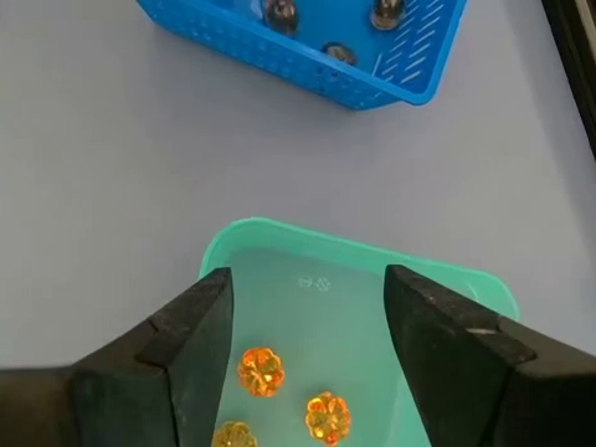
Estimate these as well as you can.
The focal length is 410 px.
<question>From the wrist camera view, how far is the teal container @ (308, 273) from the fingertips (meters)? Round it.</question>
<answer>The distance separating the teal container from the fingertips is 0.11 metres.</answer>
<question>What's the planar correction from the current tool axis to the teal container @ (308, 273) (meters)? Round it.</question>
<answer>The sideways and vertical offset from the gripper's axis to the teal container @ (308, 273) is 0.01 metres right and 0.04 metres down.</answer>
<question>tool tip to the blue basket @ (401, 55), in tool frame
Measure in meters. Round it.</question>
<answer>The arm brings its fingertips to the blue basket by translating the gripper 0.06 metres right, 0.06 metres up and 0.13 metres forward.</answer>
